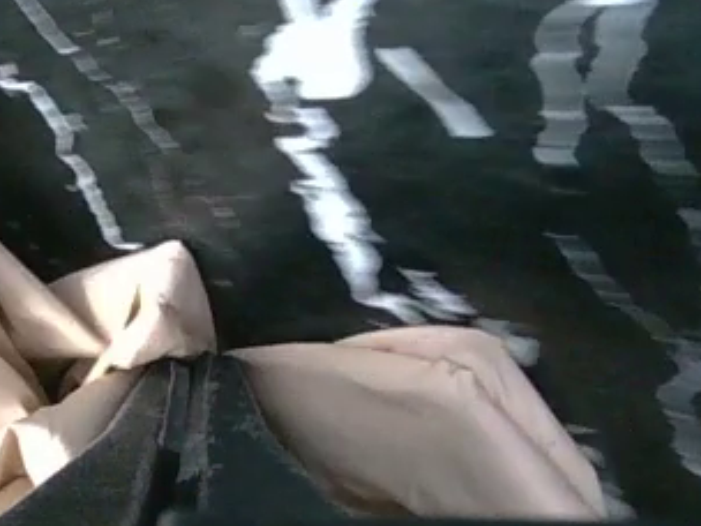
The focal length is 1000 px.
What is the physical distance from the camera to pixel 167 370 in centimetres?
13.3

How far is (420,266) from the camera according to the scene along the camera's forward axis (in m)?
0.112

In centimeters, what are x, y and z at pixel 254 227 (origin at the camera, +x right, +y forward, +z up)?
(-1.2, 12.2, 0.4)

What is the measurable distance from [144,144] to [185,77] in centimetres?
1.6

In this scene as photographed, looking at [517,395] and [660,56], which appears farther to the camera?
[517,395]

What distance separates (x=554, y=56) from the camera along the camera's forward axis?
85 millimetres

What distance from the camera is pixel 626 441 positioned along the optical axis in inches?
4.57

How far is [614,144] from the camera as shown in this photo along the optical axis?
0.088 metres

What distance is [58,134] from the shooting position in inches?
5.08

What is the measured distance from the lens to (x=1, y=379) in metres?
0.135

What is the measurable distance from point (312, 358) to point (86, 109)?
42 mm

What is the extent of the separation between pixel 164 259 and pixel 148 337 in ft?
0.035

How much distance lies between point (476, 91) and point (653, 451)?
1.92 inches

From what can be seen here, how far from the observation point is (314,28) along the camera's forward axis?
3.74 inches

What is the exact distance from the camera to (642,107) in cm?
8.4

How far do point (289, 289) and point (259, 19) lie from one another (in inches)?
1.62

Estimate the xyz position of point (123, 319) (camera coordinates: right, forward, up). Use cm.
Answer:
(-3.2, 13.6, -0.8)

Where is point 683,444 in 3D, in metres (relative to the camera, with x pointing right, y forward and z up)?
(0.035, 0.112, -0.019)

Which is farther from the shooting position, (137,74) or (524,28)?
(137,74)

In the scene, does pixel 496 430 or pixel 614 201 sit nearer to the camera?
pixel 614 201

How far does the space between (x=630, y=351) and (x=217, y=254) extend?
0.053m
